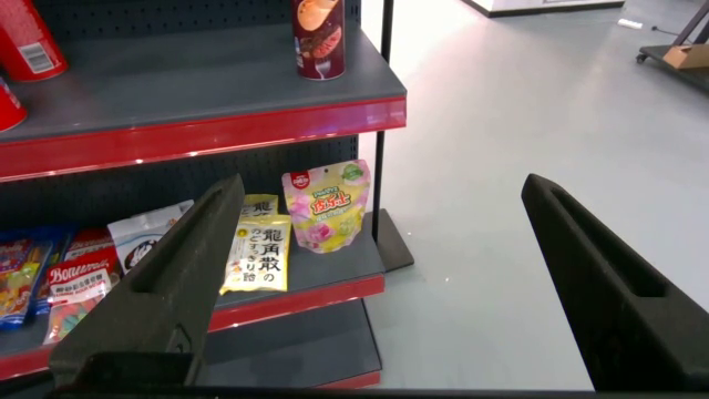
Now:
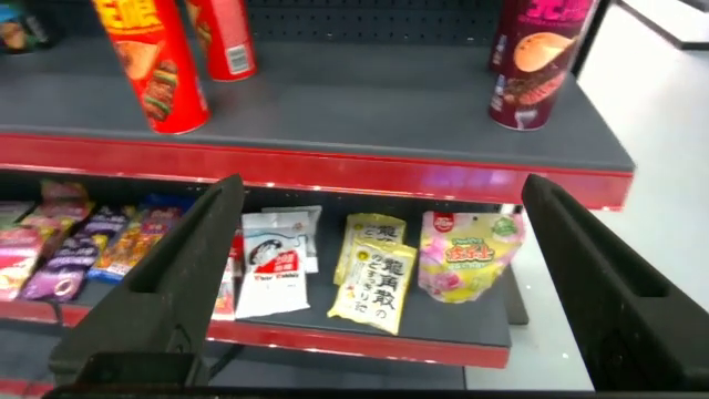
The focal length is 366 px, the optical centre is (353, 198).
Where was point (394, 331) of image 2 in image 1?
[284, 288]
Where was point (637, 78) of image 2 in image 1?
[461, 44]
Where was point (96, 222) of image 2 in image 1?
out of view
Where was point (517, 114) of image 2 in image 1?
[317, 67]
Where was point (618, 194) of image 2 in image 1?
[400, 115]
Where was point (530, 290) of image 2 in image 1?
[411, 236]
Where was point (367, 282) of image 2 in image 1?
[250, 254]
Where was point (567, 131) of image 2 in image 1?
[359, 75]
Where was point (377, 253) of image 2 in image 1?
[255, 227]
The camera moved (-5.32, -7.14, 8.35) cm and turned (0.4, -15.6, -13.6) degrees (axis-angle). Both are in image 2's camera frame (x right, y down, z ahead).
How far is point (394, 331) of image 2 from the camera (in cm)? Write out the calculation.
Match in image 1: (284, 288)
Lens distortion: small
Corrected for the turn = (284, 288) rotated by (-0.4, 15.6, 13.6) degrees = (364, 282)
Disparity in y = 282 - 331 = -49 px
Pixels from centre = 282 - 198 = 84 px
Depth = (focal length × move down - pixels from centre × move ahead) / disparity = (366 × (-7.14) - 84 × 8.35) / (-49) = (-2613.24 - 701.4) / (-49) = -3314.64 / (-49) = 67.6 cm
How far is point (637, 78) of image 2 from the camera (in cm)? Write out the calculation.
Match in image 1: (461, 44)
Lens distortion: small
Corrected for the turn = (461, 44) rotated by (-0.4, 15.6, 13.6) degrees = (621, 72)
Disparity in x = 621 - 637 = -16 px
Pixels from centre = 621 - 353 = 268 px
Depth = (focal length × move right - pixels from centre × move ahead) / disparity = (366 × (-5.32) - 268 × 8.35) / (-16) = (-1947.12 - 2237.8) / (-16) = -4184.92 / (-16) = 261.6 cm
